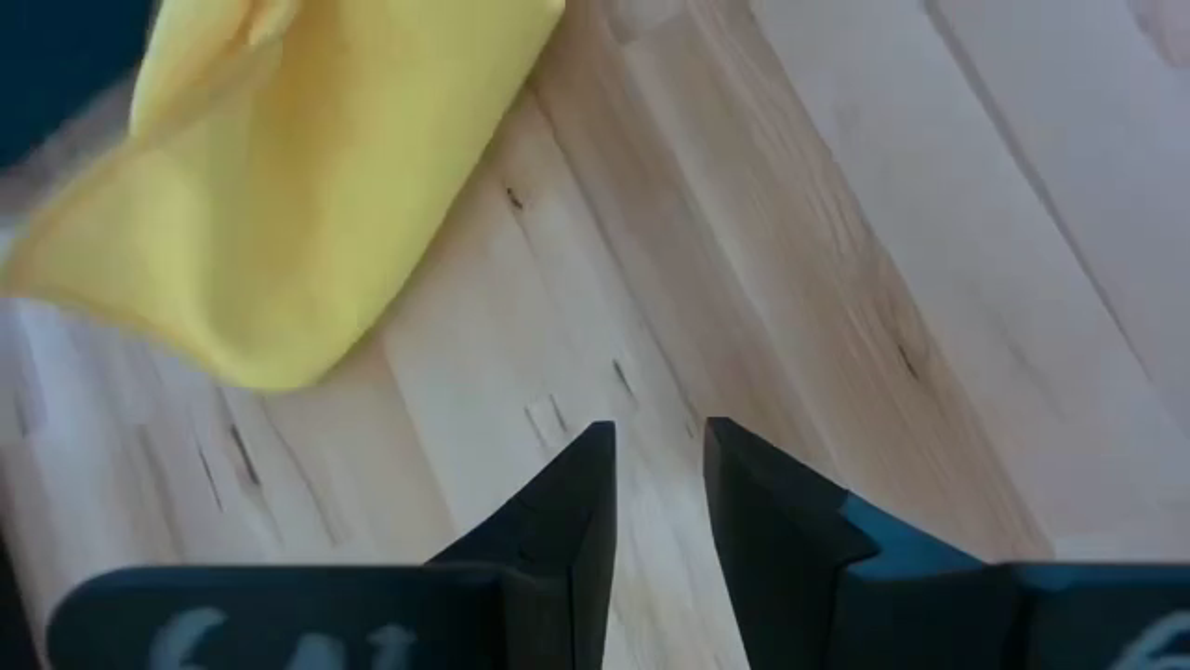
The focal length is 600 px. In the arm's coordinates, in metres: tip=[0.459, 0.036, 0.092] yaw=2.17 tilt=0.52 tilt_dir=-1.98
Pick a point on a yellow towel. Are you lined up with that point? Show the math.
Yellow towel: at (300, 187)
Where the gripper would land: (717, 422)
Gap right in the image ≈ -0.136 m
Gap up in the image ≈ 0.082 m
Image right, in the arm's axes = (cos(yaw), sin(yaw)) = (cos(2.17), sin(2.17)) = (-0.564, 0.826)
Image up, in the arm's axes = (-sin(yaw), cos(yaw)) = (-0.826, -0.564)
Move = gap right × image right + gap up × image up = -0.136 × (-0.564, 0.826) + 0.082 × (-0.826, -0.564) = (0.009, -0.159) m
Goal = tip + move = (0.459, 0.036) + (0.009, -0.159) = (0.468, -0.123) m
Distance to move = √(0.009² + (-0.159)²) = 0.159 m
Lined up (within 0.02 m)? 0.159 ≥ 0.02, so no
